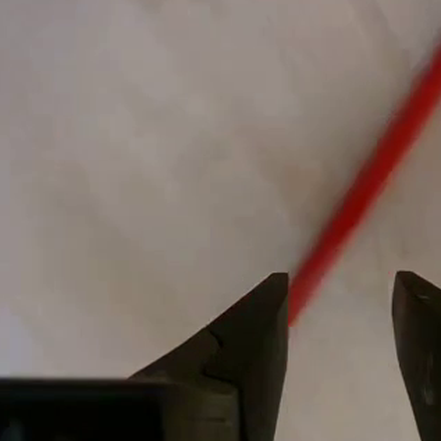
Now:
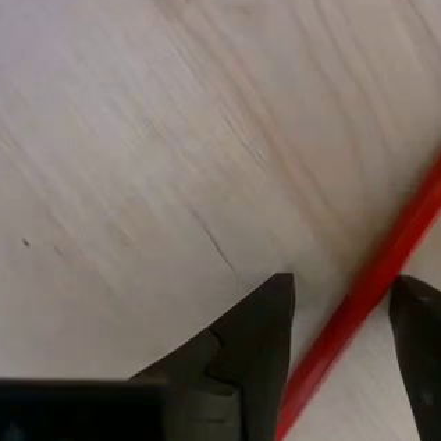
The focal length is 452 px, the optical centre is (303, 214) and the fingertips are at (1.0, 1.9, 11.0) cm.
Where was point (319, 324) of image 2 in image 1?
[298, 264]
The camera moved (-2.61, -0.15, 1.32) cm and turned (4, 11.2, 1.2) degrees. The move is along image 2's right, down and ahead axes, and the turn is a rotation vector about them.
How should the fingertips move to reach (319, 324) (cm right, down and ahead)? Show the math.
In image 1: (298, 264)
Lens distortion: small
Without the rotation = (298, 264) rotated by (-4, -11.2, -1.2) degrees = (209, 299)
Disparity in x = 209 − 319 = -110 px
Pixels from centre = 209 − 303 = -94 px
Depth = (focal length × move right − pixels from centre × move ahead) / disparity = (452 × (-2.61) − (-94) × 1.32) / (-110) = (-1179.72 − (-124.08)) / (-110) = -1055.64 / (-110) = 9.6 cm
Right of the camera = (x − centre x) × depth / focal length = (319 − 303) × 9.6 / 452 = 0.3 cm
Down from the camera = (y − centre y) × depth / focal length = (324 − 214) × 9.6 / 452 = 2.3 cm
Offset = (right, down, depth) − fingertips = (0.3, 2.3, 9.6) − (1.0, 1.9, 11.0) = (-0.7, 0.4, -1.4) cm
Between the fingers? yes
